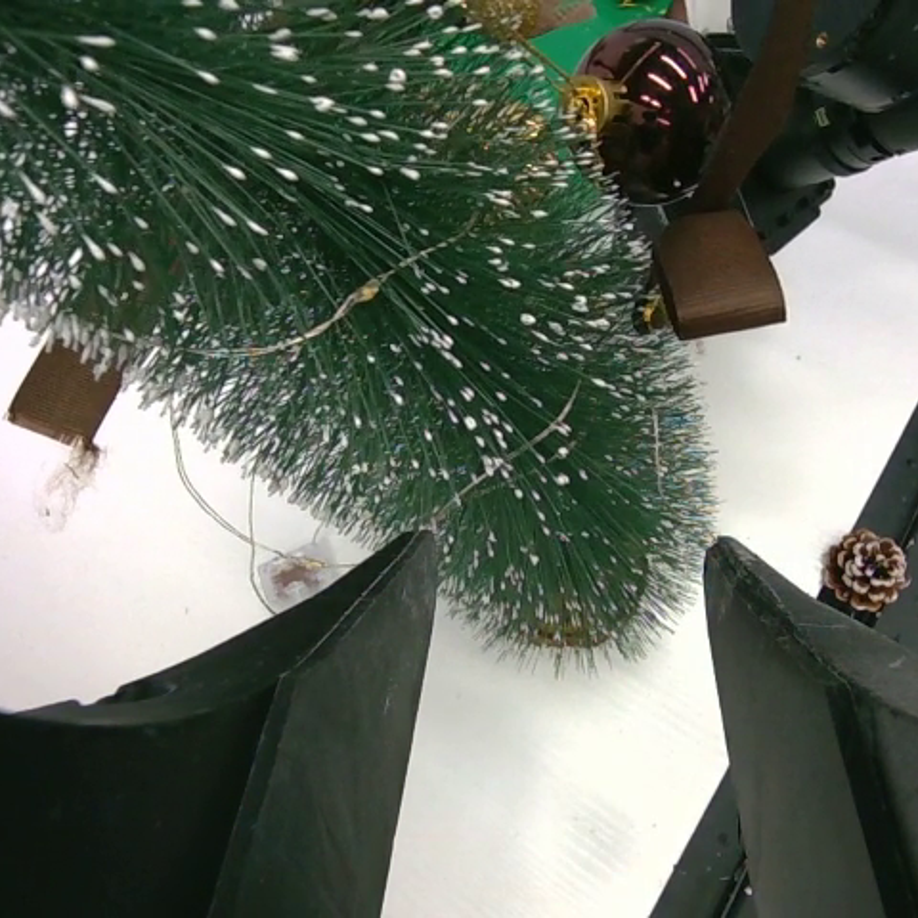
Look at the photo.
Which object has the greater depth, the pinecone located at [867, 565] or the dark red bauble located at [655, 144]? the pinecone
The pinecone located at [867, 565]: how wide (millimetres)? about 40 millimeters
